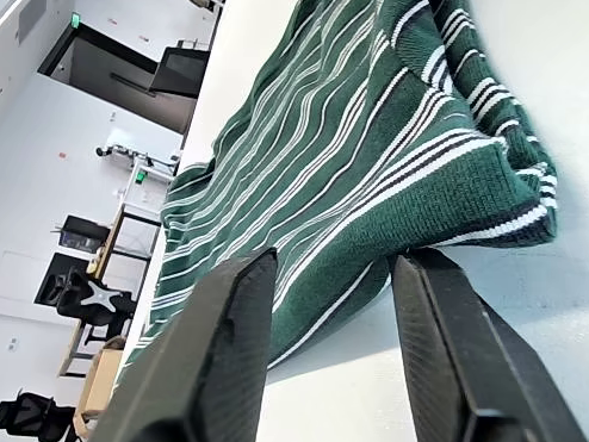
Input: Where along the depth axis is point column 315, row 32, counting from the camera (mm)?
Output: 288 mm
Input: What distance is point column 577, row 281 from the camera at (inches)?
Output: 3.1 in
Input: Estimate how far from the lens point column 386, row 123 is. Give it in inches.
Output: 5.5 in
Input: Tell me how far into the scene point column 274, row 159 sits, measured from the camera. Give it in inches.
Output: 10.0 in
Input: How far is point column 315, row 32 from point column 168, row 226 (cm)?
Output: 25.8 cm
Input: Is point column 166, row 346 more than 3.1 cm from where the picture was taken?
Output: yes
